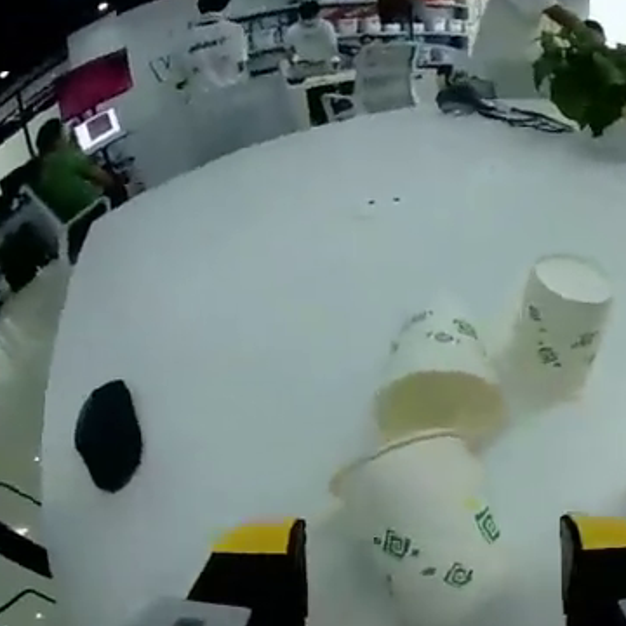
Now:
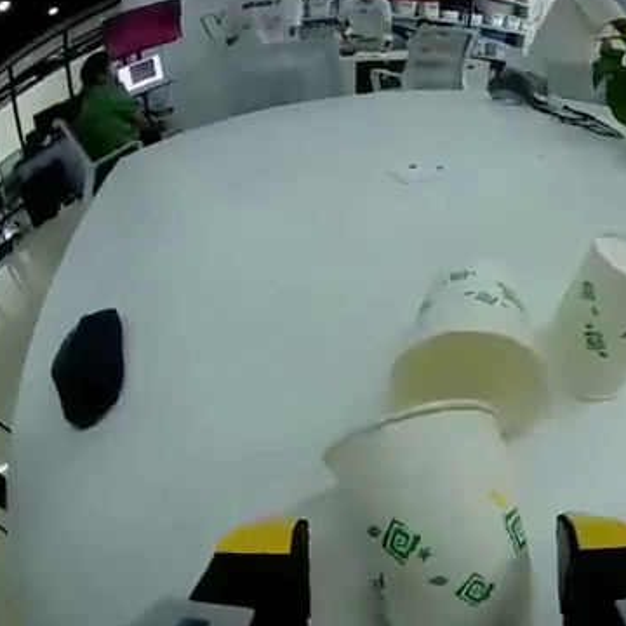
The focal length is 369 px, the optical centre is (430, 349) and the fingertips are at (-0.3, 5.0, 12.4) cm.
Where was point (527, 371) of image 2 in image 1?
[486, 394]
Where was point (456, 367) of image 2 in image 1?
[425, 398]
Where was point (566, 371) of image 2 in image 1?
[525, 382]
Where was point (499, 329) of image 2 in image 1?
[456, 366]
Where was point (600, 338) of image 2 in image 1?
[552, 352]
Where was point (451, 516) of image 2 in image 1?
[434, 521]
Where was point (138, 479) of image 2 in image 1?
[168, 529]
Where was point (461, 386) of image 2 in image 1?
[432, 414]
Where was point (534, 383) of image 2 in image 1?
[492, 402]
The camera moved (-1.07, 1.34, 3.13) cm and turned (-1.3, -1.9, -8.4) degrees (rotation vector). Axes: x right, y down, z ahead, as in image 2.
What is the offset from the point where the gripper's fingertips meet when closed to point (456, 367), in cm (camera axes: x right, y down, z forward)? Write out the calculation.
Match in image 1: (425, 398)
Lens distortion: small
With the camera's turn undone = (425, 398) rotated by (1.3, 1.9, 8.4) degrees = (431, 389)
Disparity in x = 431 - 456 = -25 px
Pixels from centre = 431 - 430 = 1 px
Depth = (focal length · move right - pixels from centre · move ahead) / disparity = (369 · (-1.07) - 1 · 3.13) / (-25) = (-394.83 - 3.13) / (-25) = -397.96 / (-25) = 15.9 cm
Right of the camera = (x - centre x) · depth / focal length = (456 - 430) · 15.9 / 369 = 1.1 cm
Down from the camera = (y - centre y) · depth / focal length = (367 - 349) · 15.9 / 369 = 0.8 cm
From the fingertips = (right, down, depth) - fingertips = (1.1, 0.8, 15.9) - (-0.3, 5.0, 12.4) = (1.4, -4.2, 3.5) cm
Would closing now pinch that exact spot? no
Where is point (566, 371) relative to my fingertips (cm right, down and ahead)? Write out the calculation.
Match in image 1: (525, 382)
Lens distortion: too large to triangulate
Estimated depth ≈ 21.3 cm
Right of the camera ≈ 8.2 cm
Down from the camera ≈ 1.3 cm
From the fingertips = (right, down, depth) - fingertips = (8.2, 1.3, 21.3) - (-0.3, 5.0, 12.4) = (8.5, -3.7, 8.9) cm
Would closing now pinch that exact spot? no
